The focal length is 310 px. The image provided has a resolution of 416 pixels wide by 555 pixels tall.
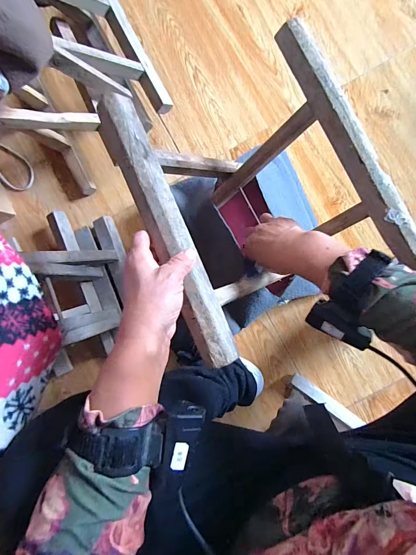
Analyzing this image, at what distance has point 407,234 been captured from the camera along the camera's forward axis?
0.323m

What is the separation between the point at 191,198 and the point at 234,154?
176mm

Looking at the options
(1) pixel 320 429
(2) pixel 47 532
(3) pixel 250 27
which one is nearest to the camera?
(2) pixel 47 532

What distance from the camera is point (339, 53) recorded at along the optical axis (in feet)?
2.059

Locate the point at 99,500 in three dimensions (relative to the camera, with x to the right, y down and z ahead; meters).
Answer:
(-0.080, 0.168, 0.251)

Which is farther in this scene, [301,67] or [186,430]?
[301,67]

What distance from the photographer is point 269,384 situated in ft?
2.159

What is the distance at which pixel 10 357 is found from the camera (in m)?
0.357

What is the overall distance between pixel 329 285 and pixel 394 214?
120mm

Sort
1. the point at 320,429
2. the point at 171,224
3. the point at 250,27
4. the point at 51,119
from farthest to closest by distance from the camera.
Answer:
1. the point at 250,27
2. the point at 51,119
3. the point at 320,429
4. the point at 171,224

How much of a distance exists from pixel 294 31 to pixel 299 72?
41 millimetres

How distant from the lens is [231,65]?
664 millimetres

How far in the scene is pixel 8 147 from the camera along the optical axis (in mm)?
745

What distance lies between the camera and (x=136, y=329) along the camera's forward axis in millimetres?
275

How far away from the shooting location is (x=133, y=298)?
0.285 metres

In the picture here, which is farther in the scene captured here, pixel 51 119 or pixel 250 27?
pixel 250 27

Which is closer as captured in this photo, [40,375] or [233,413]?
[40,375]

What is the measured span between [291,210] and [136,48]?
1.516ft

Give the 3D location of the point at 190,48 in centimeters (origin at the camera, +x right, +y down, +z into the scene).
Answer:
(-3.4, -50.3, 68.2)

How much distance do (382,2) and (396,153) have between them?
0.325 meters

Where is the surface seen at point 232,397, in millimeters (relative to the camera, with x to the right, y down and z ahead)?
(46, 207, 546)

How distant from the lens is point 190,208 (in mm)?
573

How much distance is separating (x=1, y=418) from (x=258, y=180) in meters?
0.464
